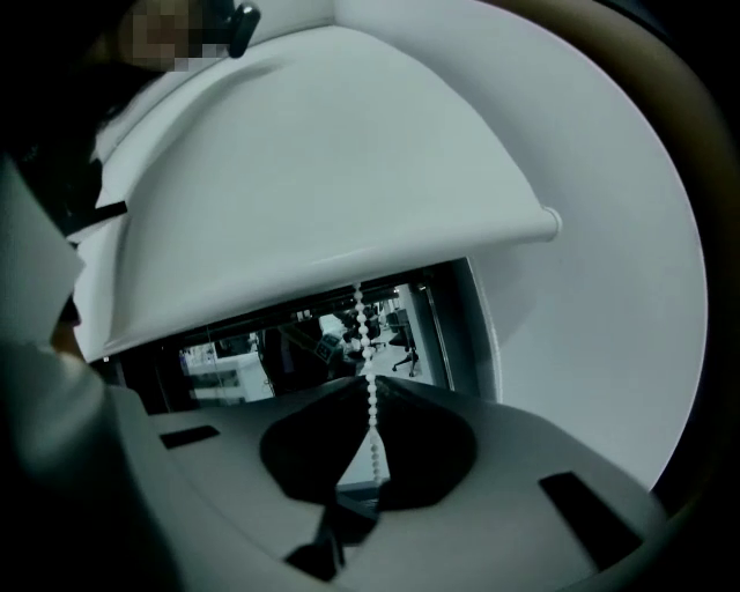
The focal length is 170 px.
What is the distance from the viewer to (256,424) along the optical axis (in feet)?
0.134

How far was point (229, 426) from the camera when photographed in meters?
0.036

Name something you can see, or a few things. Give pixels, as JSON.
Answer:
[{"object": "window", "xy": [294, 346]}]
